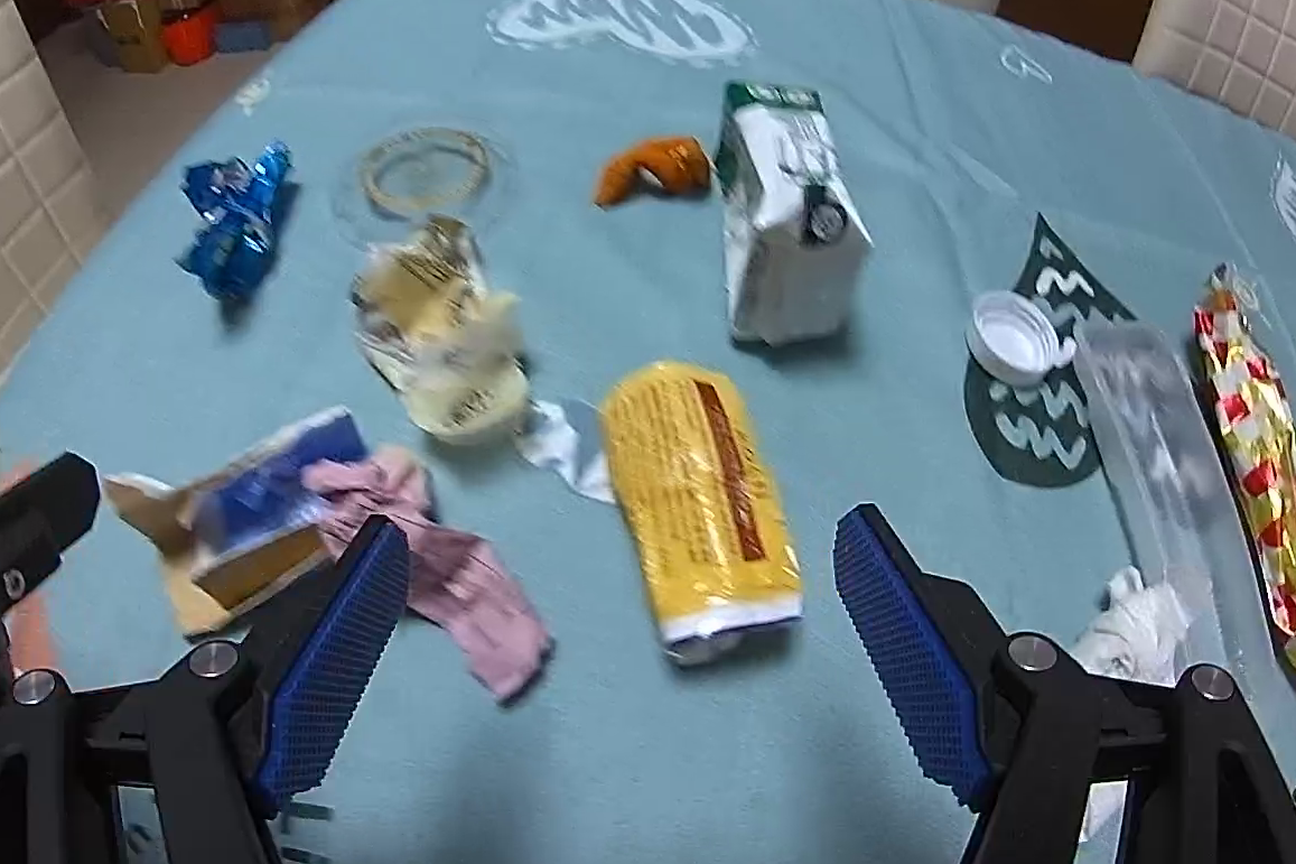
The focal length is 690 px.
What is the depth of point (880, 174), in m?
0.312
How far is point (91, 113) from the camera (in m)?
1.740
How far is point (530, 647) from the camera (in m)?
0.167
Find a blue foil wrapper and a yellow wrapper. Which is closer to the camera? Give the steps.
Blue foil wrapper: at (232, 194), depth ≈ 24.6 cm
Yellow wrapper: at (692, 488), depth ≈ 18.1 cm
Compare the depths: 18.1 < 24.6
Closer: yellow wrapper
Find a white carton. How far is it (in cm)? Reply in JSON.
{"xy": [792, 230], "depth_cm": 19.9}
